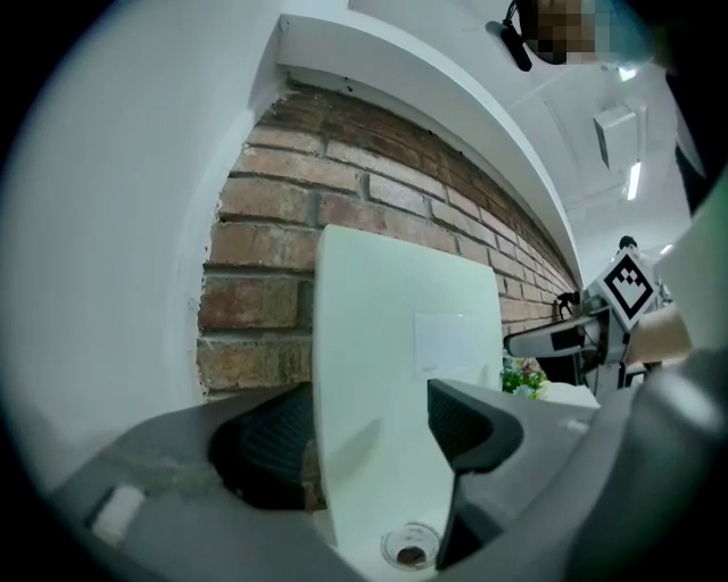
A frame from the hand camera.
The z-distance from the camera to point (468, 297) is 175 millimeters.
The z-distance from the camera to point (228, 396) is 122 millimeters.
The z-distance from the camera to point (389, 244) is 140 millimeters.
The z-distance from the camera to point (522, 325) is 379 millimeters.
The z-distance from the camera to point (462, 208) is 316 millimeters.
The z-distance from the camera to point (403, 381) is 127 millimeters.
